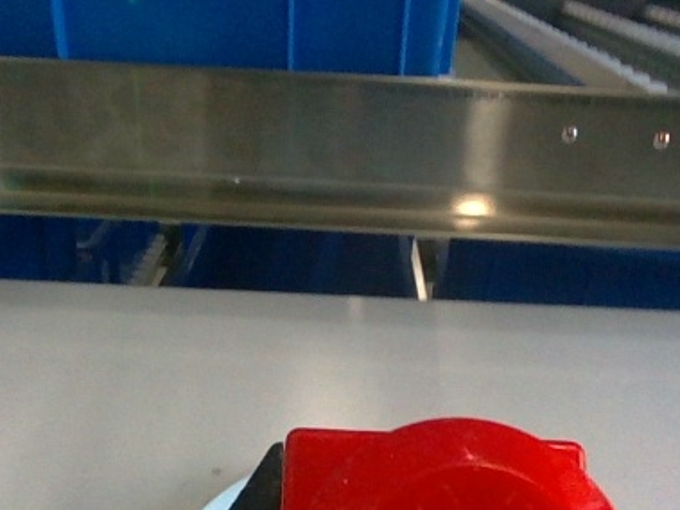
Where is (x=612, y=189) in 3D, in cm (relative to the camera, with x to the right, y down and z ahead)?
(17.2, -4.1, 45.9)

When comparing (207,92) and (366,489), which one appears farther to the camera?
(207,92)

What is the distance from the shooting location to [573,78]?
1.536ft

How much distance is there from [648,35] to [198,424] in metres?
0.802

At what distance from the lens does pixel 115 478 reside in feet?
1.302

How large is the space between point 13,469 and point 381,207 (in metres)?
0.267

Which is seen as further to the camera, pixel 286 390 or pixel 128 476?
pixel 286 390

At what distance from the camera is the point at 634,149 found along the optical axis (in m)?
0.446

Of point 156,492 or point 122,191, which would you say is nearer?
point 156,492

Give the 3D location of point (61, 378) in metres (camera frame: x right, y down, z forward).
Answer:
(-0.180, 0.080, 0.462)

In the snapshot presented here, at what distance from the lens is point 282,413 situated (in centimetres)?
44.4

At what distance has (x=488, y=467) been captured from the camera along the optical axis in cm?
6.3

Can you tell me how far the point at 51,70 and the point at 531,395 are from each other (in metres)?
0.358

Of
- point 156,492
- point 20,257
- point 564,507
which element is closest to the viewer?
point 564,507

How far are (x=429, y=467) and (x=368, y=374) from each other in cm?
41.9

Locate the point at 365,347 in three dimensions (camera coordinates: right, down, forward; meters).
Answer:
(0.018, 0.065, 0.504)

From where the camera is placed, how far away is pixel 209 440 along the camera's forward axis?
42.3 cm

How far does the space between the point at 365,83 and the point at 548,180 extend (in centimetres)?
13.1

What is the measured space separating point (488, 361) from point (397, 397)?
77 mm

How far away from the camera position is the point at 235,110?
1.411 feet

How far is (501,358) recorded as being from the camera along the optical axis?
0.501 m

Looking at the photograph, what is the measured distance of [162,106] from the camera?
430mm

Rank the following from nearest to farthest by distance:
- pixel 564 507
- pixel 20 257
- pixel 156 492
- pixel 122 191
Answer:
pixel 564 507
pixel 156 492
pixel 122 191
pixel 20 257
